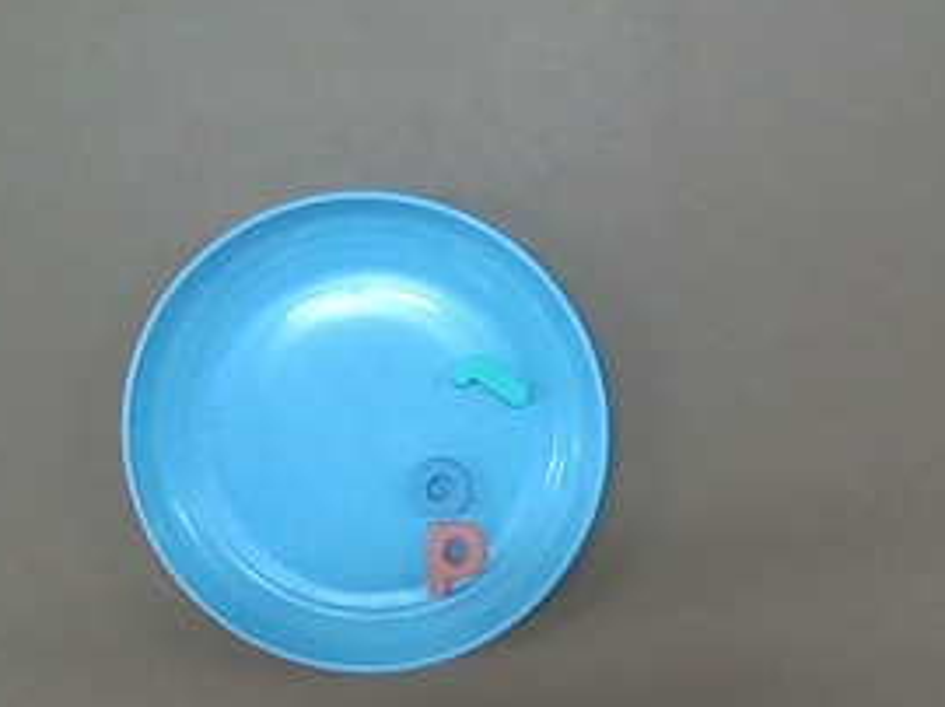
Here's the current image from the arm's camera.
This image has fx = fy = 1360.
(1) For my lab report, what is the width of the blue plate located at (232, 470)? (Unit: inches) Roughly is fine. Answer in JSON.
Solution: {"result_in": 8}
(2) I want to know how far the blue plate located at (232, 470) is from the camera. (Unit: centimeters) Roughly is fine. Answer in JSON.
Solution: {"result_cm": 57}
